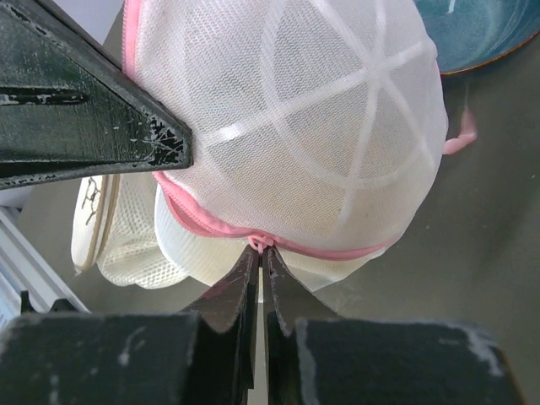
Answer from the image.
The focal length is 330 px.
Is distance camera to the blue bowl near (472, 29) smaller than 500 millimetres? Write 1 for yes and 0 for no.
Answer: 1
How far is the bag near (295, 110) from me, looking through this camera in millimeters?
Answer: I'd estimate 115 millimetres.
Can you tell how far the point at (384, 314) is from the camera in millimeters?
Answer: Somewhere near 270 millimetres.
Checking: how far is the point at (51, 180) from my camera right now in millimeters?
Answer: Estimated at 97 millimetres.
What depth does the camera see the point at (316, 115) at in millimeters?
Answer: Roughly 118 millimetres.
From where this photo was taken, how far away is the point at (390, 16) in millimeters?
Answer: I'd estimate 125 millimetres.
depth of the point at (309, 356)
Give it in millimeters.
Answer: 31 millimetres or so.
